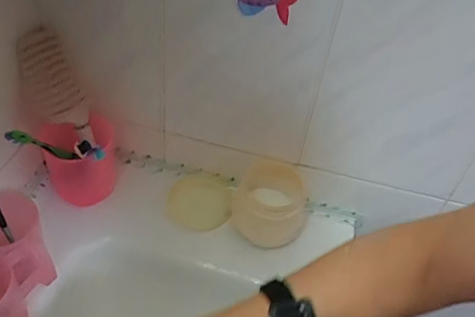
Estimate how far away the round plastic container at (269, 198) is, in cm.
63.1
